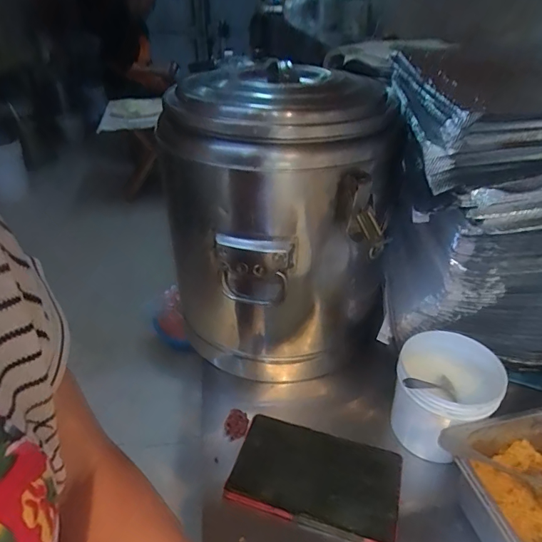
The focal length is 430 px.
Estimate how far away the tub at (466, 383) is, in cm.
55.8
